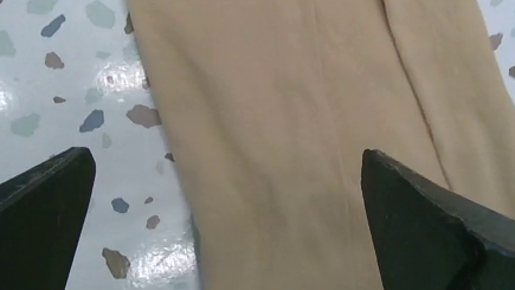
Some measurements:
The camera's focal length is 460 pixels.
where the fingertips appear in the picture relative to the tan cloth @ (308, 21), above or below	below
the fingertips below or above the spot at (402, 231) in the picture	above
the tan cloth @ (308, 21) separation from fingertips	17.0 centimeters
